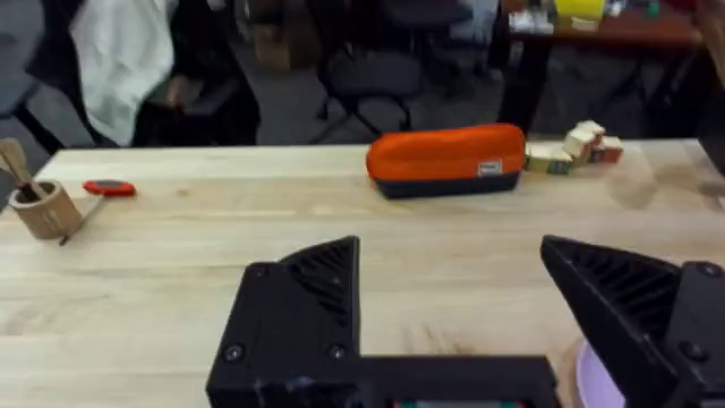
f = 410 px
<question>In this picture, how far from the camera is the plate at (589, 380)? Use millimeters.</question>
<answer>384 mm</answer>
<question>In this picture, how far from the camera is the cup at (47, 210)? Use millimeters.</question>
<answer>492 mm</answer>
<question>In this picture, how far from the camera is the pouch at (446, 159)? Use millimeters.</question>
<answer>583 mm</answer>
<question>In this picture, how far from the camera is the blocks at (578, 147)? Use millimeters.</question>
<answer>602 mm</answer>
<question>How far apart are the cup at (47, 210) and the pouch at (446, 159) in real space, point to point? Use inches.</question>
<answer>20.1 in</answer>
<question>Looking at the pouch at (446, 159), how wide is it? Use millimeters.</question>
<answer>90 mm</answer>
